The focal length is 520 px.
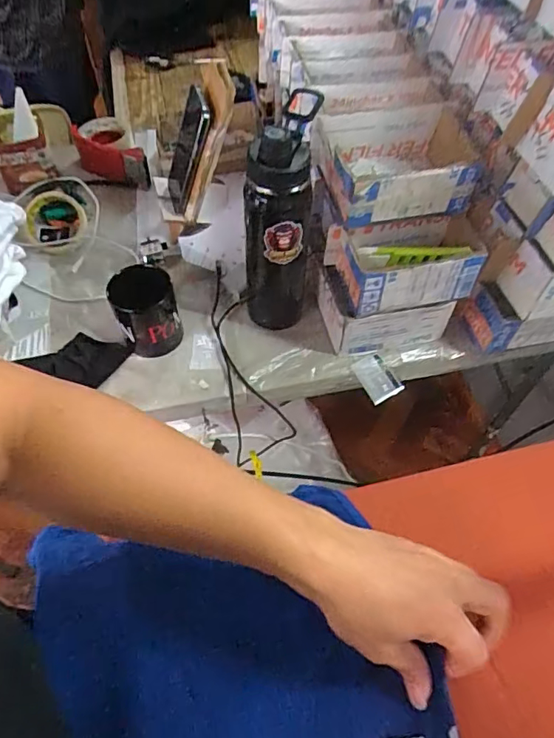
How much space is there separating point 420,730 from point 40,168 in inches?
36.66

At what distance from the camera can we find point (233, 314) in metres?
0.765

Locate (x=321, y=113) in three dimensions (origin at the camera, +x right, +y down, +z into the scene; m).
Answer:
(0.053, -0.303, 0.609)

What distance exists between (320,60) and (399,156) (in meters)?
0.181

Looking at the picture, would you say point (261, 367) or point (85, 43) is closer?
point (261, 367)

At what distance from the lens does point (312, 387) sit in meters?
0.707

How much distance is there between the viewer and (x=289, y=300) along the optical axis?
76.8 centimetres

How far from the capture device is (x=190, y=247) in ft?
2.716

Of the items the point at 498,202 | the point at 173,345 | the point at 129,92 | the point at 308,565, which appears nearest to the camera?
the point at 308,565

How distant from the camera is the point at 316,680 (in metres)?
0.374

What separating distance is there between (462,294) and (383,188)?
178 mm

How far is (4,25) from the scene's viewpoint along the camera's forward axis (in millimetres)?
1388

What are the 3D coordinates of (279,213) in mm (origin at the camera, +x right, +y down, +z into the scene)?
(3, -176, 582)

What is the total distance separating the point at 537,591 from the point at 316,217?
1.689 ft

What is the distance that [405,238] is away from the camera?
0.675 m

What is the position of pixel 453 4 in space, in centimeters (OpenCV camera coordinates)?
(21.2, -44.0, 62.2)

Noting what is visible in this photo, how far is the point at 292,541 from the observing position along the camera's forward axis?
0.319m

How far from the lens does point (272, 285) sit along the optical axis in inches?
28.80

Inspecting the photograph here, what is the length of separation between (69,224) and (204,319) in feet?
1.060

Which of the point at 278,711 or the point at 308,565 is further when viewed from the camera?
the point at 278,711

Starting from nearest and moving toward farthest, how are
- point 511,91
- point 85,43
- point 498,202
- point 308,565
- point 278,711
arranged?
point 308,565, point 278,711, point 511,91, point 498,202, point 85,43

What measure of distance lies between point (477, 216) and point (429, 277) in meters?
0.131

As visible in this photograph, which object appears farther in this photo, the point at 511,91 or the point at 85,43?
the point at 85,43
